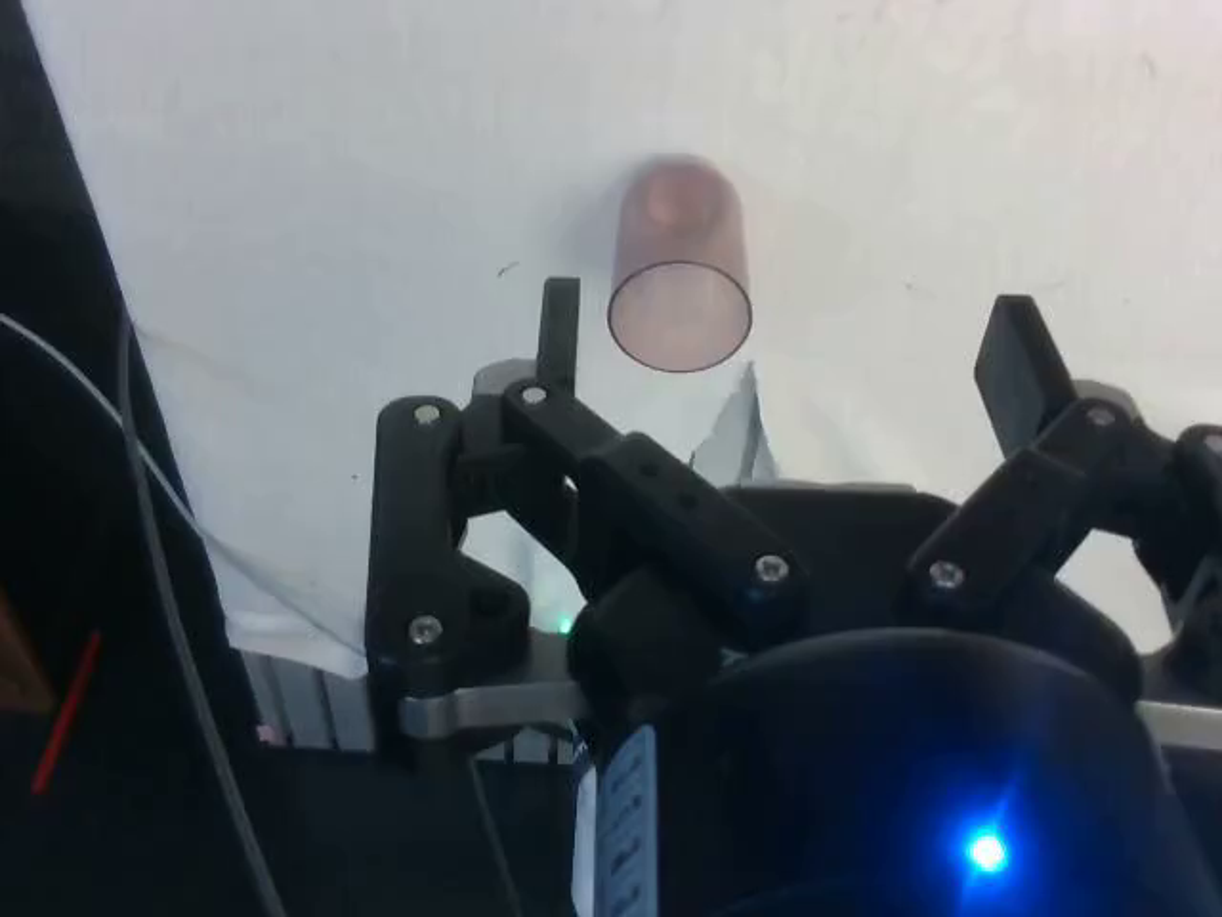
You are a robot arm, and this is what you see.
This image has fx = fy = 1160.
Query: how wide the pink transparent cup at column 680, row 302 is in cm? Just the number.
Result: 6.0
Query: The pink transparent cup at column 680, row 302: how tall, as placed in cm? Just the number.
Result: 10.0
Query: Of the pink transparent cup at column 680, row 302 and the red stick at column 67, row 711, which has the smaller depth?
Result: pink transparent cup
